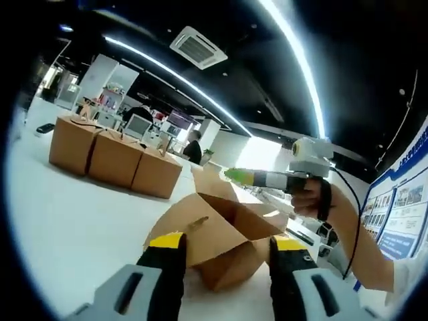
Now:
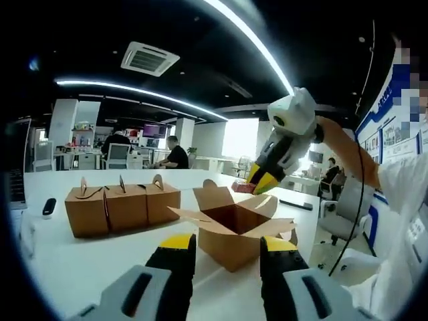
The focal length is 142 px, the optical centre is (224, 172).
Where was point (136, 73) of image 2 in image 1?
[182, 59]
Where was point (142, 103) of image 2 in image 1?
[177, 90]
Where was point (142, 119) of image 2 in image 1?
[171, 106]
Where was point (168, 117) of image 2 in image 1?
[197, 113]
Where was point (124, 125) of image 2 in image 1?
[153, 105]
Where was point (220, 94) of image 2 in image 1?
[253, 108]
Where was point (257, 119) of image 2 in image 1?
[280, 144]
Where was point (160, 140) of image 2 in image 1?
[181, 130]
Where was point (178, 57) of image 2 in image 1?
[225, 57]
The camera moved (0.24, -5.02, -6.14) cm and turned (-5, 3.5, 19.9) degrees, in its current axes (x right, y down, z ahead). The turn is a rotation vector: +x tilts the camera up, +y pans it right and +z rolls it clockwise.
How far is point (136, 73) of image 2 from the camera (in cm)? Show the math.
Same point in image 1: (182, 59)
Lens distortion: too large to triangulate
Depth by eye ≈ 217.1 cm
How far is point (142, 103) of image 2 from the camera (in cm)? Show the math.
Same point in image 1: (177, 90)
Lens distortion: too large to triangulate
Depth by eye ≈ 402.4 cm
